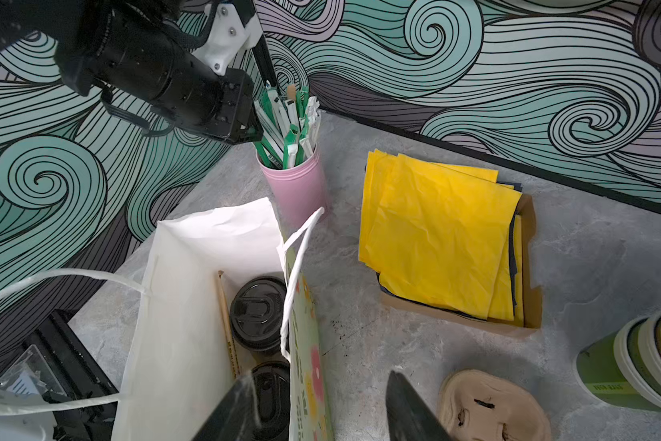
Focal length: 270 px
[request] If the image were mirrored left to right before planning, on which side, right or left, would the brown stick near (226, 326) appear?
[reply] right
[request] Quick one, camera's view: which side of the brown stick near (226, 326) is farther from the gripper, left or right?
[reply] left
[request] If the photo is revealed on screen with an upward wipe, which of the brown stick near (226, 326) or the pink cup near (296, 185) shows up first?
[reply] the brown stick
